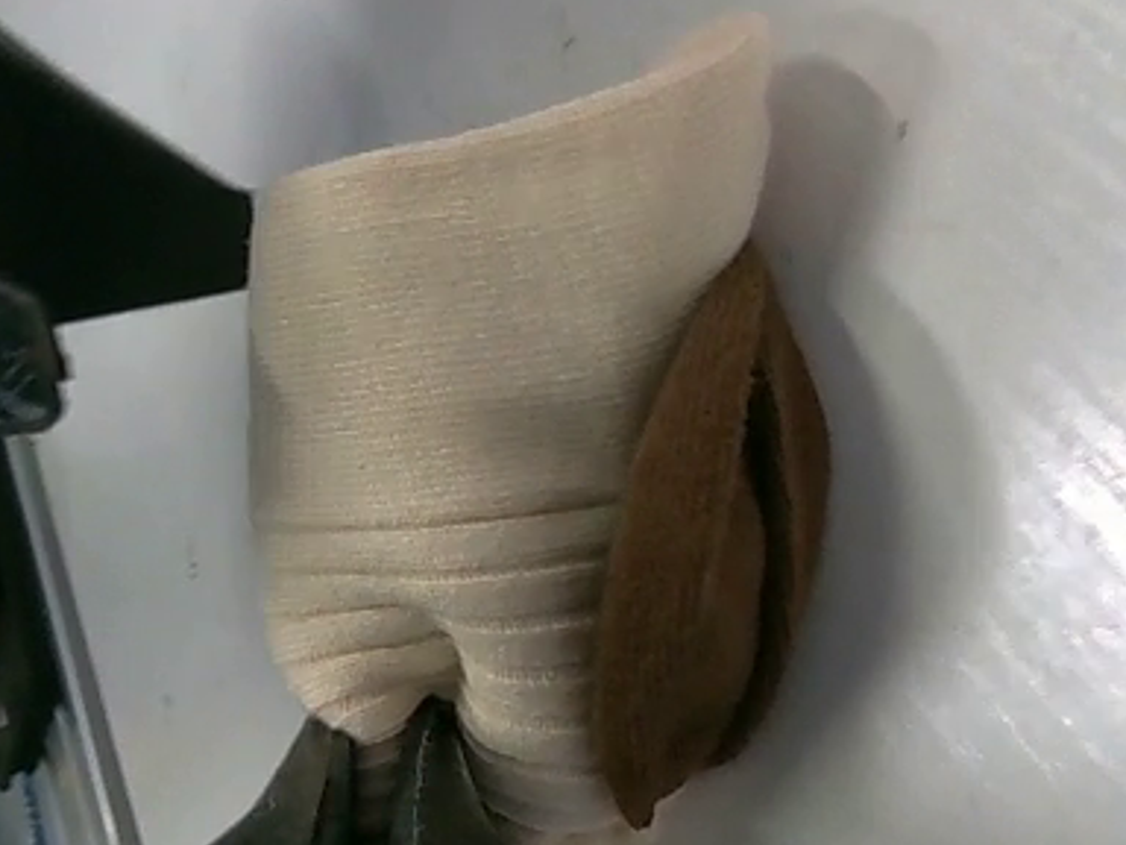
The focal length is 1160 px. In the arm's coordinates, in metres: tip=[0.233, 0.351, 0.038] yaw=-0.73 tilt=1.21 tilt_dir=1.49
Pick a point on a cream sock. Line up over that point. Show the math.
Cream sock: pixel (473, 303)
Where the gripper would land: (558, 719)
Offset right in the image ≈ 0.032 m, after correcting for the viewing angle (in raw pixels, the point is left of the landing spot)
Offset up in the image ≈ 0.049 m
Image right, in the arm's axes = (cos(yaw), sin(yaw)) = (cos(-0.73), sin(-0.73)) = (0.745, -0.667)
Image up, in the arm's axes = (-sin(yaw), cos(yaw)) = (0.667, 0.745)
Move = offset right × image right + offset up × image up = 0.032 × (0.745, -0.667) + 0.049 × (0.667, 0.745) = (0.057, 0.015) m
Target = tip + move = (0.233, 0.351) + (0.057, 0.015) = (0.290, 0.366) m
Distance to move = √(0.057² + 0.015²) = 0.059 m
Already lined up (within 0.02 m)? 0.059 ≥ 0.02, so no
